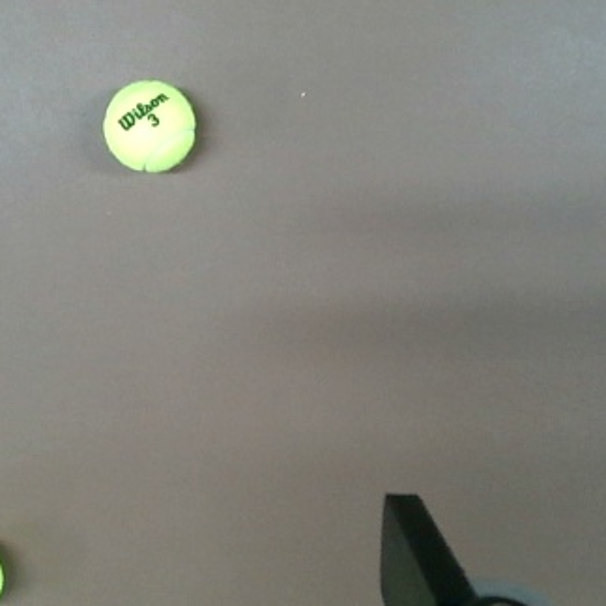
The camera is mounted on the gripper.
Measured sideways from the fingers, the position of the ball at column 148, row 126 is 39 millimetres left.
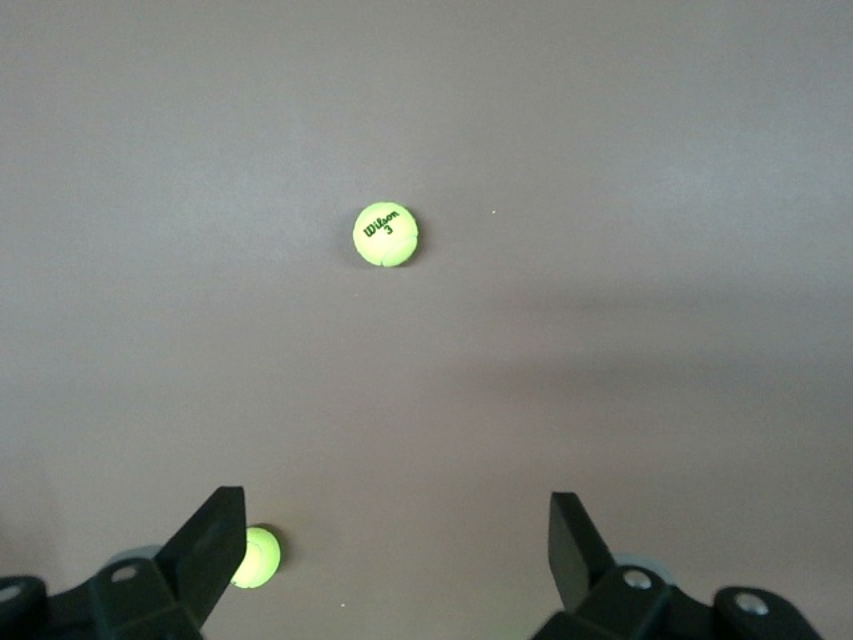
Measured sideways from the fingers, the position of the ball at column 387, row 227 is 35 millimetres left.
